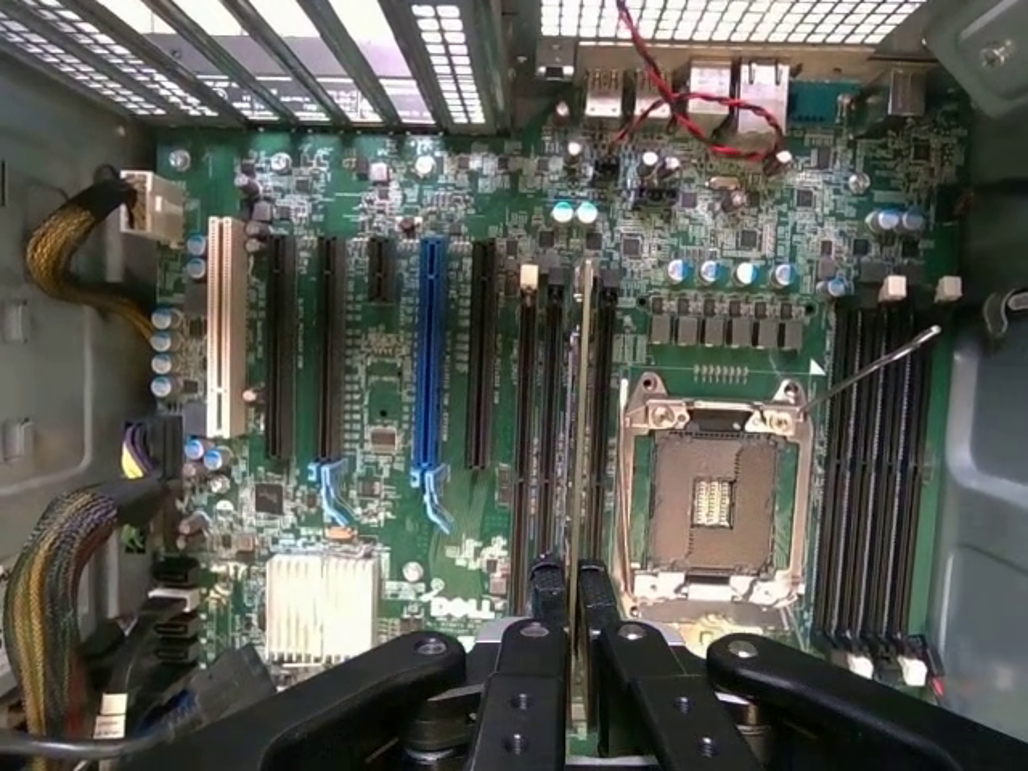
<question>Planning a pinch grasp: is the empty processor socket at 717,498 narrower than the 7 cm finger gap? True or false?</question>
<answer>True</answer>
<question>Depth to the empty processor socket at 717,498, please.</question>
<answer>25.5 cm</answer>
